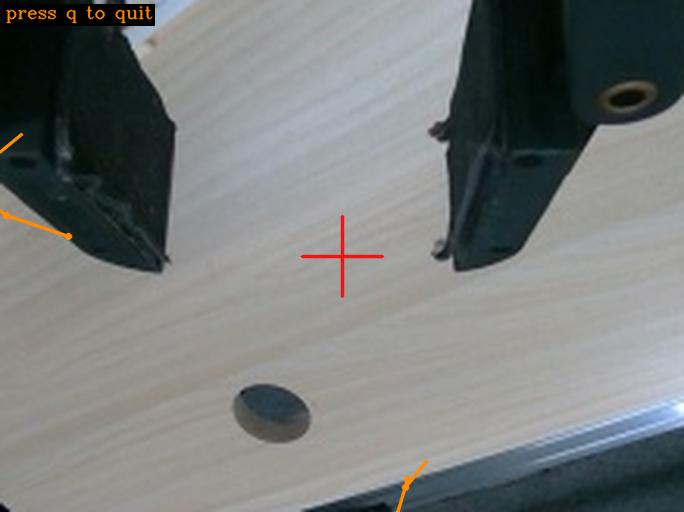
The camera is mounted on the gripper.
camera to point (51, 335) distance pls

around 41.8 centimeters

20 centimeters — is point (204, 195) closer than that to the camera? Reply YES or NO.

NO

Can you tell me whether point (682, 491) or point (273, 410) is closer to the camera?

point (273, 410)

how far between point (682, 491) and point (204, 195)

around 127.6 centimeters

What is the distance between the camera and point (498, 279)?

around 34.8 centimeters

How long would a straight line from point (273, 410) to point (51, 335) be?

around 14.3 centimeters

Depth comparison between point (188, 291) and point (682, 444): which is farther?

point (682, 444)

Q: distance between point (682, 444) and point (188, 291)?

around 115.0 centimeters

